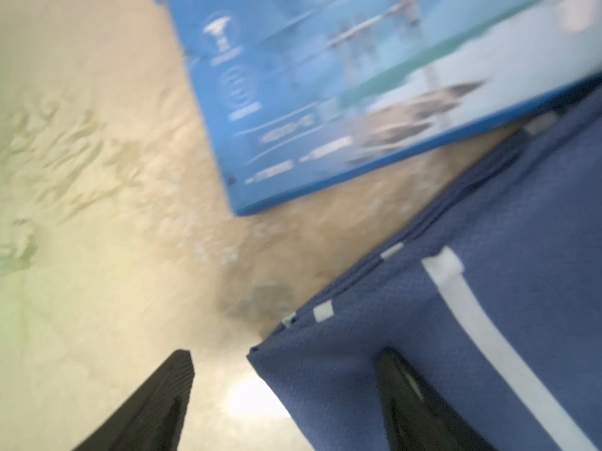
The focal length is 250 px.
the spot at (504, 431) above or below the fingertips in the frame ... below
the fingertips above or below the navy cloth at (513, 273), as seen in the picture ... below
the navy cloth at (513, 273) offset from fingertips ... 7.7 cm to the right; 3.5 cm up; 0.8 cm forward
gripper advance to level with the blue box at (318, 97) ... 2.8 cm
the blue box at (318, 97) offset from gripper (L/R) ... 1.0 cm to the right
